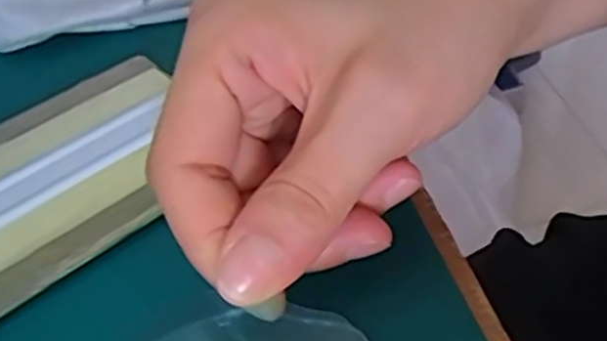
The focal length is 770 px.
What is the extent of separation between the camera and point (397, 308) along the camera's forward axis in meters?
0.194

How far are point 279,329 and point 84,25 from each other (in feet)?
0.549

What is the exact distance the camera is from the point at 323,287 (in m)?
0.195

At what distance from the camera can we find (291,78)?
0.191m

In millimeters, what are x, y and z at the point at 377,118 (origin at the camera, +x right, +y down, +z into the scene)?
(18, -12, 181)

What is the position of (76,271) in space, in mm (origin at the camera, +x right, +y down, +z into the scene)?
(-63, 28, 221)

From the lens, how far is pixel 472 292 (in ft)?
0.680

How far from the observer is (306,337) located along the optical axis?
190 mm

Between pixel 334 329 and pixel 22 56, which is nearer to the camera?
pixel 334 329

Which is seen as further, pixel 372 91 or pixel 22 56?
pixel 22 56

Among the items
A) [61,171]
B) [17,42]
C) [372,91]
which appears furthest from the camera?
[17,42]

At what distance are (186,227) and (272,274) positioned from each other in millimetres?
24

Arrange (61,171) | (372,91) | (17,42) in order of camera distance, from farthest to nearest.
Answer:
(17,42), (61,171), (372,91)

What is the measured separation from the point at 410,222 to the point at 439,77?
0.140ft

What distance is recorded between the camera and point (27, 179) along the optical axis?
9.61 inches

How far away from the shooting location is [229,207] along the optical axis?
0.624 feet

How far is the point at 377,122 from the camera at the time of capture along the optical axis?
18.1 cm

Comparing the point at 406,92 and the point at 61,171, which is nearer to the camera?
the point at 406,92

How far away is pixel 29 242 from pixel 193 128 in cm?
7.1

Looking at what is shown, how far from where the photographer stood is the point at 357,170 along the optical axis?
0.184 metres

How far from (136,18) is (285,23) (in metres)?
0.137

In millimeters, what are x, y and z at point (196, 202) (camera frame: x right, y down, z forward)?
(-26, 8, 189)
